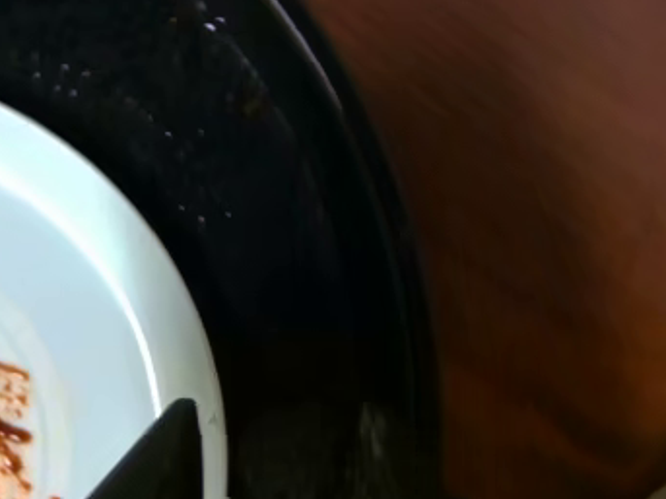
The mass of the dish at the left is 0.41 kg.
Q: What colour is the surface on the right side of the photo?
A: The surface on the right side is reddish brown.
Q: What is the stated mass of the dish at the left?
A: The stated mass of the dish is 0.41 kg.
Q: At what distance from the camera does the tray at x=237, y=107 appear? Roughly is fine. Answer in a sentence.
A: It's 18 cm away.
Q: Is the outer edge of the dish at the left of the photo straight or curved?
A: It is curved
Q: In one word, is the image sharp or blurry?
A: Blurry
